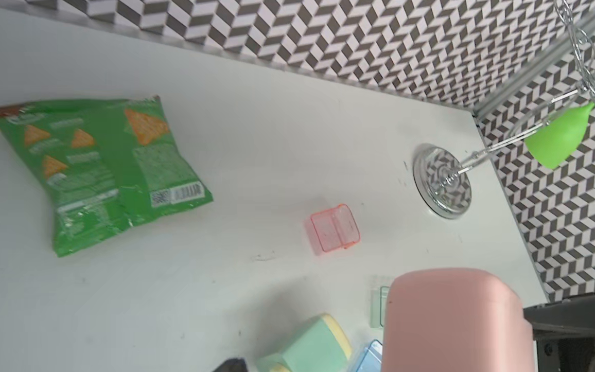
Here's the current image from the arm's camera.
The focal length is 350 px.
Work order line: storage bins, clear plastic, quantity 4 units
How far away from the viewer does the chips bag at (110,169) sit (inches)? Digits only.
16.1
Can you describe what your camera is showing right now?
I see a white surface with a green snack bag, a small clear red-edged container, a lamp-like item with a shiny round base and several pastel objects, all in front of a black, white and grey geometric pattern.
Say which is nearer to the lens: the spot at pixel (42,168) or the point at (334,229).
spot at pixel (42,168)
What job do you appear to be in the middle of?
Possibly handling items on a tabletop
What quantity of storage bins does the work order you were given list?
The work order lists 4 units of storage bins.
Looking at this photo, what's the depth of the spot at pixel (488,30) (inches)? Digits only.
24.1
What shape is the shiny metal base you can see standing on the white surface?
The shiny metal base is round.
